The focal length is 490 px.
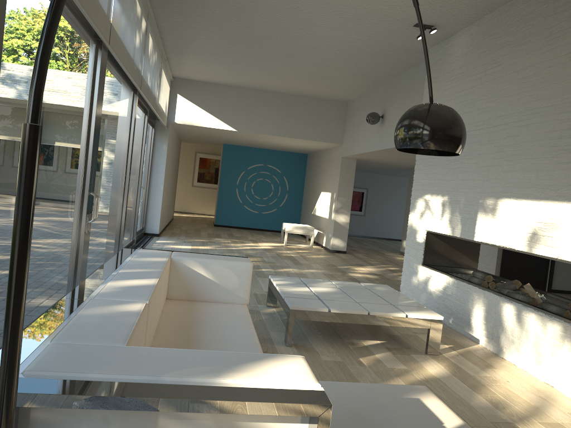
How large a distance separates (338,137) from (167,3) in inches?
204

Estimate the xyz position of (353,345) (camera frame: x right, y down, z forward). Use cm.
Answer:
(53, 108, 388)

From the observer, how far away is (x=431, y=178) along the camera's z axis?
5.57 meters

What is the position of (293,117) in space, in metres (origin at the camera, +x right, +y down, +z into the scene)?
(0.16, -1.78, 9.79)

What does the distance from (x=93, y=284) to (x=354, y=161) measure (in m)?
8.27

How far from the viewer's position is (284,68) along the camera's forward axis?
7729 millimetres

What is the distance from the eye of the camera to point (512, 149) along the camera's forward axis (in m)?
4.15

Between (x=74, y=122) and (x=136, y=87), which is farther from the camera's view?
(x=136, y=87)

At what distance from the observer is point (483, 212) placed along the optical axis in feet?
14.7

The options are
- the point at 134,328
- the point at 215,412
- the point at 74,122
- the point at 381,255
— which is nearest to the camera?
the point at 215,412

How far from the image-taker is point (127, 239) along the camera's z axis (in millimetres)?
6980

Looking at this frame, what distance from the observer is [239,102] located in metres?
9.60

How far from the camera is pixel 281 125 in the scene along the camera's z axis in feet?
32.0

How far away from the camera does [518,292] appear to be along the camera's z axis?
4.28m

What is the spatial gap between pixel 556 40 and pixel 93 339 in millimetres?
3851

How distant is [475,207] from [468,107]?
105 cm

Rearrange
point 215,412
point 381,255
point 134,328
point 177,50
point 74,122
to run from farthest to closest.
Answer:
point 381,255 → point 177,50 → point 74,122 → point 134,328 → point 215,412

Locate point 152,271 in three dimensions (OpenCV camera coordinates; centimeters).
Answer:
(-70, 34, 259)

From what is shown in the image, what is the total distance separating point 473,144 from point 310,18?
87.1 inches

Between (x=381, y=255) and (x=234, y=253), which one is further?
(x=381, y=255)

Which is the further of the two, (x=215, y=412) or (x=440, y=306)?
(x=440, y=306)

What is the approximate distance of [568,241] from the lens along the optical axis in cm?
342

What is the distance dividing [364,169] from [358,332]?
31.3 feet
